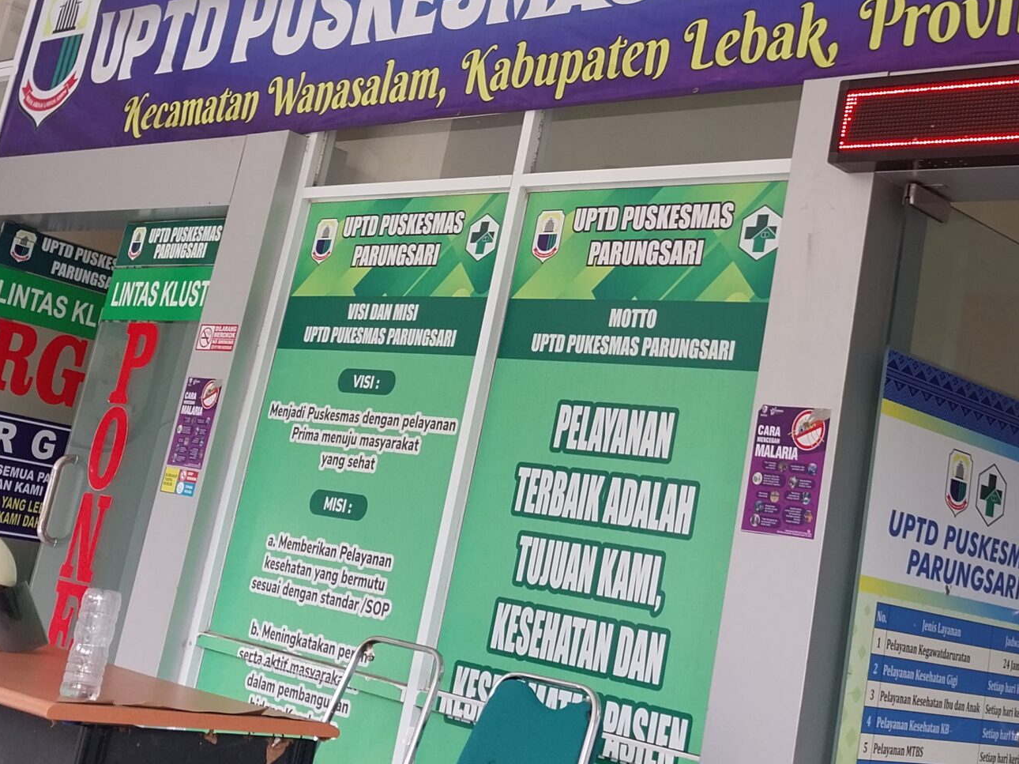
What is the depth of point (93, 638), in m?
2.888
